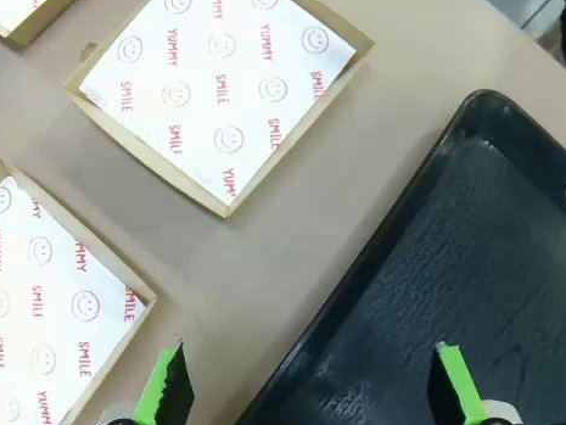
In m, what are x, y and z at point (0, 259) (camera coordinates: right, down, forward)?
(-0.176, 0.027, 0.235)

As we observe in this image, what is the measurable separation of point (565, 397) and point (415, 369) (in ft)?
0.404

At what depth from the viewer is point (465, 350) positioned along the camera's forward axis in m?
0.245

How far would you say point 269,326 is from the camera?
9.40 inches

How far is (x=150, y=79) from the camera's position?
0.868 feet

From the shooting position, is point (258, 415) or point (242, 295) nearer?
point (258, 415)

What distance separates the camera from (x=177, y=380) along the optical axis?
0.400ft

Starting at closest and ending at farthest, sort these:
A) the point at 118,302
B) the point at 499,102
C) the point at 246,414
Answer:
the point at 246,414
the point at 118,302
the point at 499,102

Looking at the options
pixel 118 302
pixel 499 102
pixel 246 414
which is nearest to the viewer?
pixel 246 414

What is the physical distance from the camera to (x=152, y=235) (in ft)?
0.808

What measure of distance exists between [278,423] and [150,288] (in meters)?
0.105

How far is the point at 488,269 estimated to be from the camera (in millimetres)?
258

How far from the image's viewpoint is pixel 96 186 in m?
0.250

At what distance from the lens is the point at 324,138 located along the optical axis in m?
0.266

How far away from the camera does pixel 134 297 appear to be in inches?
9.29

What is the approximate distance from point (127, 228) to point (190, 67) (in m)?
0.109

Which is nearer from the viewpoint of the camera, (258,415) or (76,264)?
(258,415)

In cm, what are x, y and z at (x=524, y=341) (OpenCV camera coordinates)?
(15.7, 8.3, 25.0)

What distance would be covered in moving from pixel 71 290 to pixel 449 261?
8.96 inches

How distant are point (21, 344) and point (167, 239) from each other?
0.113 metres

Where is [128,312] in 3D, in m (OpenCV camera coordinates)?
(-0.087, 0.055, 0.234)

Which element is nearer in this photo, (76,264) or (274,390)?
(274,390)

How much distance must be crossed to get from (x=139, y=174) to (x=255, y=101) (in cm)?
8.3
